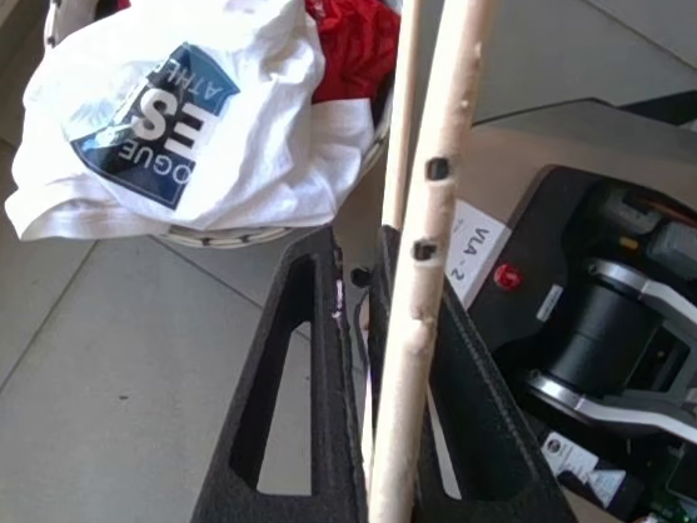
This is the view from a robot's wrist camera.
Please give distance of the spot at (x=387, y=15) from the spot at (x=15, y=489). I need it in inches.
Close to 30.1 in.
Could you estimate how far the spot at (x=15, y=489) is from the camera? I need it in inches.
I'd estimate 41.1 in.
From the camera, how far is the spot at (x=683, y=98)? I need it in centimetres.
91.8 cm or so.
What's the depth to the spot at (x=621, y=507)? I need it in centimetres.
Its depth is about 91.1 cm.
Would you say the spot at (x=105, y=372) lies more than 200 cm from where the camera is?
No.
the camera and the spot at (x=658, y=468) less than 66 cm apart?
No.
